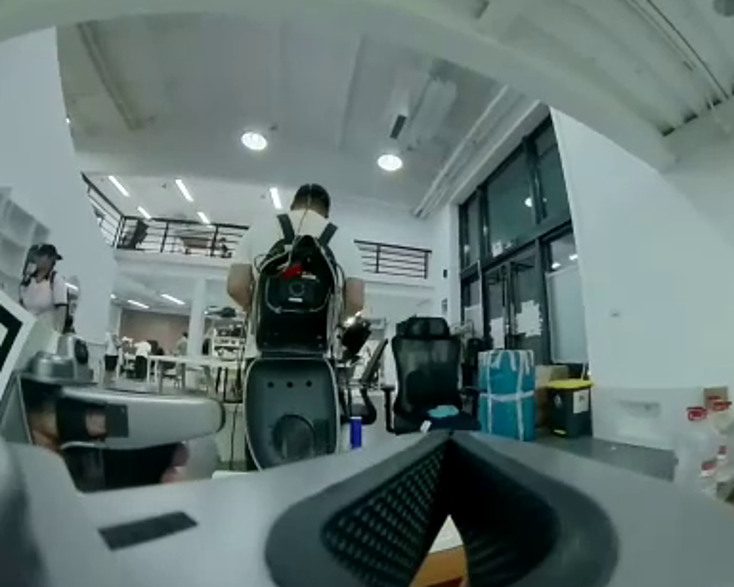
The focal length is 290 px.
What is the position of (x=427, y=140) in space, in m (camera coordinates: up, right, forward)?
(3.059, 1.065, 5.241)

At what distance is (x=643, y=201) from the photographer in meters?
1.694

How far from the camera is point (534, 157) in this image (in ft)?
12.378

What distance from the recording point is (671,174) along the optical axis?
54.71 inches

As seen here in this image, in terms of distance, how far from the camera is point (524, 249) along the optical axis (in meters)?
3.832

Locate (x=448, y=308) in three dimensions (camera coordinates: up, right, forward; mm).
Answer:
(-328, 1649, 5769)

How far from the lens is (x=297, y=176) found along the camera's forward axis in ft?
22.160

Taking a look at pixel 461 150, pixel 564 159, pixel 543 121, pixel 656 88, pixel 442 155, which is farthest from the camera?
pixel 442 155

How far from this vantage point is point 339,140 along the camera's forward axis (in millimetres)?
6020

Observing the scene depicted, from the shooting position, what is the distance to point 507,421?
7.433ft

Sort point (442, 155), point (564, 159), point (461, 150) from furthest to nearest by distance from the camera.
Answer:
point (442, 155) > point (461, 150) > point (564, 159)

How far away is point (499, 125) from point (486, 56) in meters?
3.667

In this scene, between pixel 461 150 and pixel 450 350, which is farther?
pixel 461 150

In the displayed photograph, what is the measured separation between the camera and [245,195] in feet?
23.352

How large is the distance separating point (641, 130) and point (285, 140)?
6.559m

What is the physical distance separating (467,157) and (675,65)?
4301mm

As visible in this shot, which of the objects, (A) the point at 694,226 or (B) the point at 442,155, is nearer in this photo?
(A) the point at 694,226

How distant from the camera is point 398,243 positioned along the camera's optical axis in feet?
22.984

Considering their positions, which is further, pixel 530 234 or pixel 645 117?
pixel 530 234

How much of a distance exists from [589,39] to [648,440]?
289.7 centimetres

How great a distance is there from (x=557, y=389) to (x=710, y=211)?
6.795 feet

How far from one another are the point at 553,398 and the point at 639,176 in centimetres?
231.5

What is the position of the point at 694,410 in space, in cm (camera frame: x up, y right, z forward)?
(-67.5, 166.3, 82.7)
